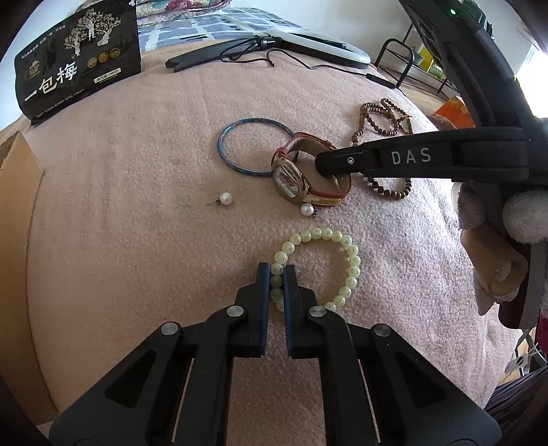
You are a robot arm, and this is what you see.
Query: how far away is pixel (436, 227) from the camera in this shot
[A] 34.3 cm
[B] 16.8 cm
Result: [B] 16.8 cm
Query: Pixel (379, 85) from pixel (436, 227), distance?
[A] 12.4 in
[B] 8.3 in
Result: [A] 12.4 in
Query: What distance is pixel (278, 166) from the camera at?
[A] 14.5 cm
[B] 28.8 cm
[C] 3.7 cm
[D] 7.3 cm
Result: [A] 14.5 cm
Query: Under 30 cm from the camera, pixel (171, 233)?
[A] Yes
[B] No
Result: [A] Yes
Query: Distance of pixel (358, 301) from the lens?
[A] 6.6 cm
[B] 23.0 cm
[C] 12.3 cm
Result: [C] 12.3 cm
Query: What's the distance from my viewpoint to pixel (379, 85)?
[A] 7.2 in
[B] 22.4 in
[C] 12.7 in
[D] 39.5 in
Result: [C] 12.7 in
